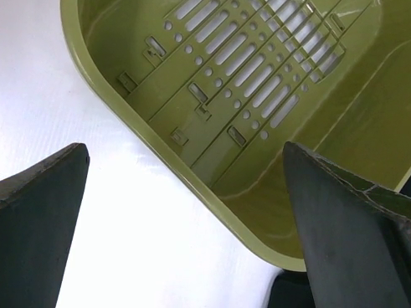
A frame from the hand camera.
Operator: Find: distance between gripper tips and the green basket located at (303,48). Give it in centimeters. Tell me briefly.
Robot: 31.8 cm in a straight line.
